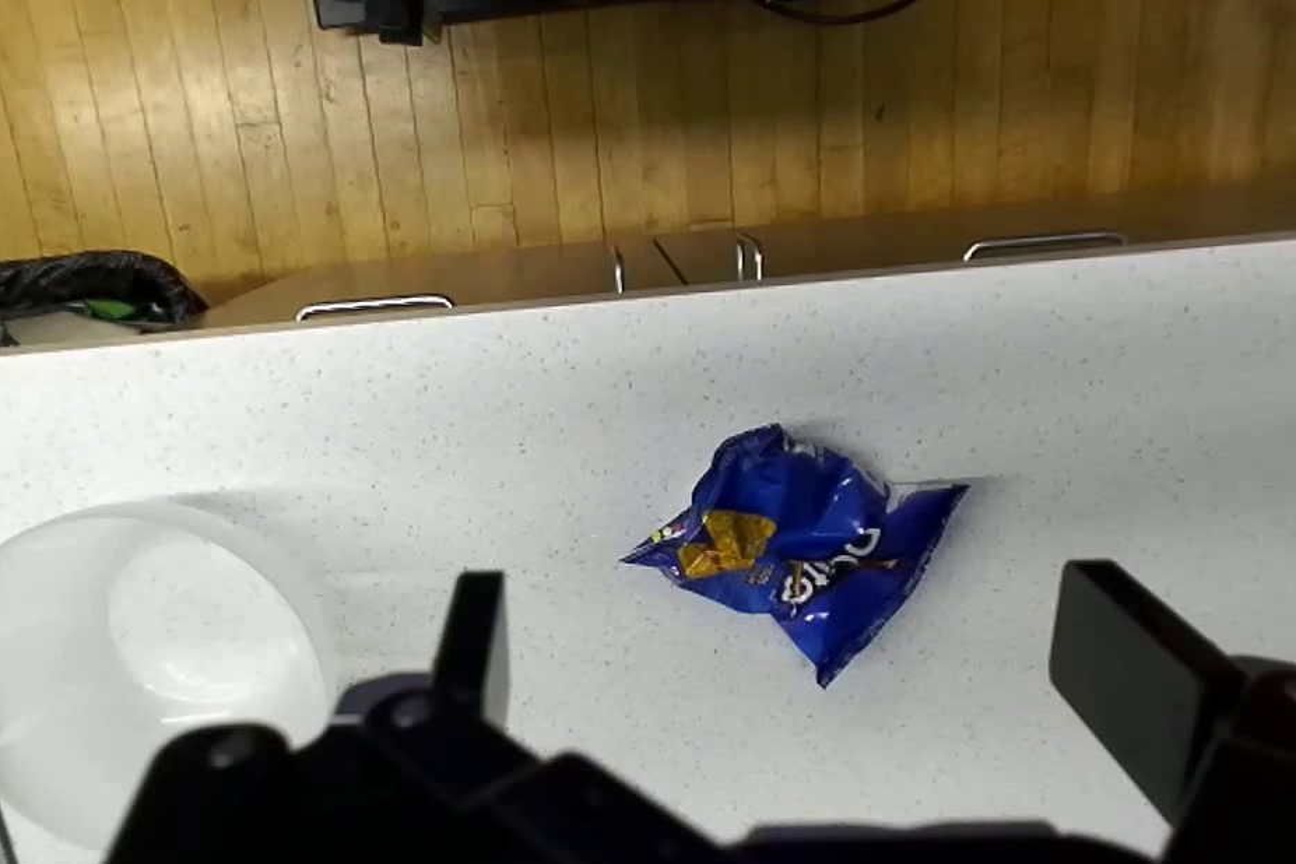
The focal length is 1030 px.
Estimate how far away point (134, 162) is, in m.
1.35
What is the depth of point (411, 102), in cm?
133.7
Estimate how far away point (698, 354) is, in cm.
55.4
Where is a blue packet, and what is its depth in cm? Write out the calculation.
Location: (794, 543)
Opposite edges: (709, 470), (907, 595)
Size in pixels = sqrt((907 - 709)^2 + (595 - 470)^2) = 234 px
True size: about 12.6 cm
Distance from the camera = focal length * true size / size in pixels = 1030 * 12.6 / 234 = 55.5 cm
